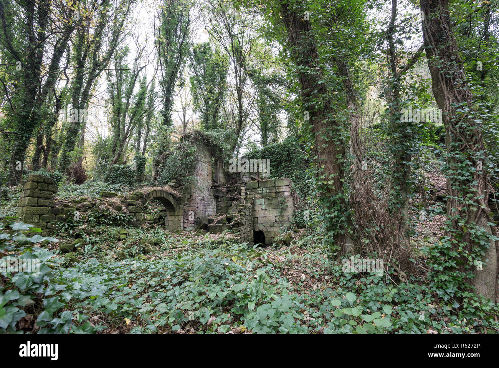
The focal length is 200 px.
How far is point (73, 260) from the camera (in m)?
4.344
